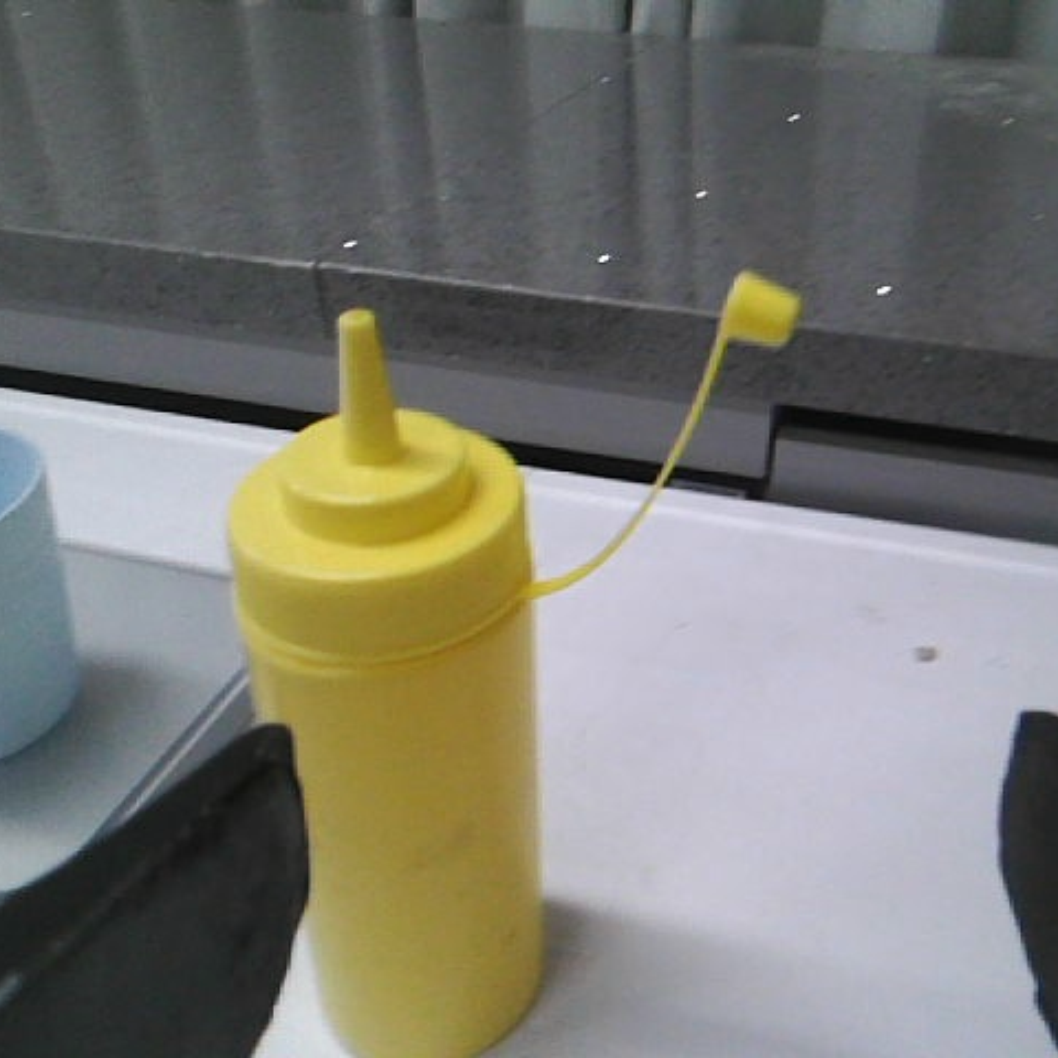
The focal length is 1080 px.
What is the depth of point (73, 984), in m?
0.072
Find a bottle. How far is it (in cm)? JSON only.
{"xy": [389, 589], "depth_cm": 20.9}
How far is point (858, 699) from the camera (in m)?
0.414
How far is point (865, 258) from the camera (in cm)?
53.6
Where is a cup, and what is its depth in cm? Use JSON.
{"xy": [12, 633], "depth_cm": 30.7}
